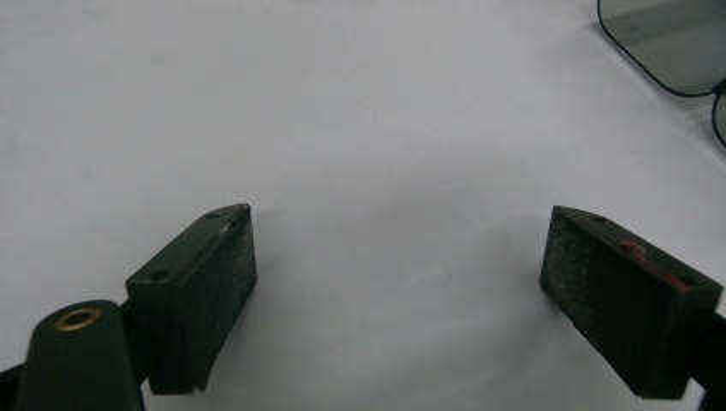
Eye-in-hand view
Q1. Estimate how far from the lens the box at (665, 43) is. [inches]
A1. about 5.8 inches

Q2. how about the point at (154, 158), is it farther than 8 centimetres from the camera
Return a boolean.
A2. true

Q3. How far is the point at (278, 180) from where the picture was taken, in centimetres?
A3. about 12.0 centimetres

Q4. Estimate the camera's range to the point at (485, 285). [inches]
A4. about 4.1 inches

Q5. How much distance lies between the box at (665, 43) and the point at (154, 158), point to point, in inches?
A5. about 7.8 inches

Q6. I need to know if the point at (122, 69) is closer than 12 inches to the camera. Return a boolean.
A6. true

